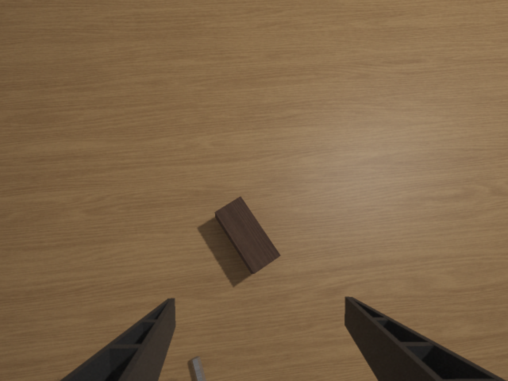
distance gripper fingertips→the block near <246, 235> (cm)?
11 cm
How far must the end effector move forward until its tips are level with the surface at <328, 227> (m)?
0.14 m
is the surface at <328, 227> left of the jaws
No
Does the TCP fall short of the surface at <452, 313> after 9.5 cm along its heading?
Yes
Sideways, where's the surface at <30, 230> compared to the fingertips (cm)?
Left: 19 cm
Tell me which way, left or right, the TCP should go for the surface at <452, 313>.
Right
